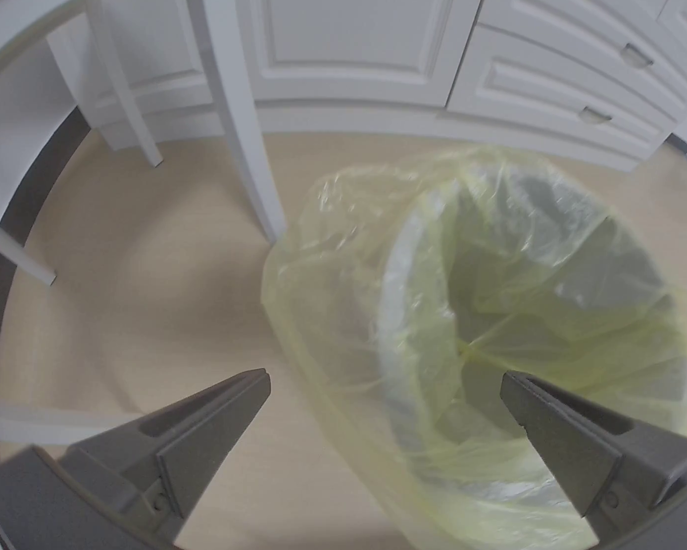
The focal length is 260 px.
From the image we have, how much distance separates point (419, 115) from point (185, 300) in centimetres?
53.9

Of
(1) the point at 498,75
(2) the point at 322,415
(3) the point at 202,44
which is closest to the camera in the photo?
(3) the point at 202,44

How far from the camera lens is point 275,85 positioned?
1.288 feet

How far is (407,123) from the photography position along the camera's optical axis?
47.6cm

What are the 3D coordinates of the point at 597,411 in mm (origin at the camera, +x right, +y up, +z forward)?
(62, -37, 41)

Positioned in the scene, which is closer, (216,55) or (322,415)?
(216,55)

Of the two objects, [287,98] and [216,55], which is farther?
[287,98]

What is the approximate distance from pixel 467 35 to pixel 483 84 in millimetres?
108

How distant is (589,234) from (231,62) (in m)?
0.31

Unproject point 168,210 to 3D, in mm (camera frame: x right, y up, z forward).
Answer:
(-323, 108, 419)

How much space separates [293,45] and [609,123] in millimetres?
768

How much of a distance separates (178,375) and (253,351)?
0.11 metres

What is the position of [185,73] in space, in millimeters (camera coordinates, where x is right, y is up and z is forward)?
(-303, 350, 350)

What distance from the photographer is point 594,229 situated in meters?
0.14

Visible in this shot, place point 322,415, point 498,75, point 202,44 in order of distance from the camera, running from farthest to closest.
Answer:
point 498,75
point 322,415
point 202,44

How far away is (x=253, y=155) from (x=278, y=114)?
0.31m

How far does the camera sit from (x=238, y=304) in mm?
349

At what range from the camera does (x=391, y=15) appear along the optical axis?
0.27m

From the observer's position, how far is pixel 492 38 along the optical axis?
0.28 metres

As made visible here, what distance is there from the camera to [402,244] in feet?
0.37

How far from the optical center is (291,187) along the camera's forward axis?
1.439 feet

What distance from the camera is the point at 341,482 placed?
260mm

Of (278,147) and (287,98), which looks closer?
(287,98)
